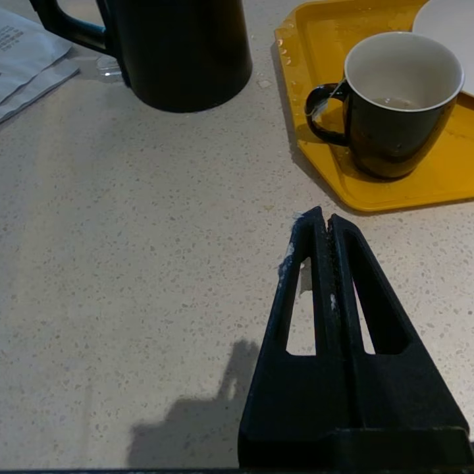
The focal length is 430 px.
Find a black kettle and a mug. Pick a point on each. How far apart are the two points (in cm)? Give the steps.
Black kettle: pixel (176, 40), depth ≈ 37.8 cm
Mug: pixel (398, 89), depth ≈ 38.1 cm
Gap across the image ≈ 20.1 cm
Depth gap = 38.1 − 37.8 = 0.3 cm
Total distance = √(gap across the image² + depth gap²) = √(20.1² + 0.3²) = 20.1 cm
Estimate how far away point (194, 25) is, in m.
0.373
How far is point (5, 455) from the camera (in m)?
0.286
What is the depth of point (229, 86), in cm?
44.0
